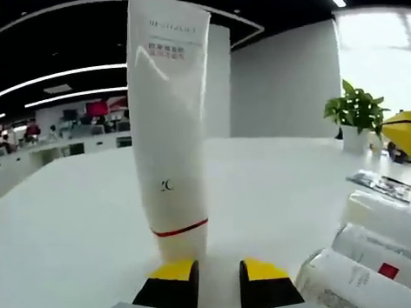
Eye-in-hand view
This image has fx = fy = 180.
Estimate the camera's range to the white tube located at (x=168, y=123).
=> 99 mm
Estimate the camera's range to point (x=96, y=202).
=> 223 mm
Estimate the camera's range to the potted plant located at (x=353, y=112).
=> 667 mm
Estimate the camera's range to point (x=279, y=121).
=> 2939 mm
Estimate the camera's range to point (x=313, y=100).
=> 2303 mm
Estimate the camera's range to point (x=65, y=115).
=> 3828 mm
Point (x=292, y=214) is how far from the camera?
=> 186 mm
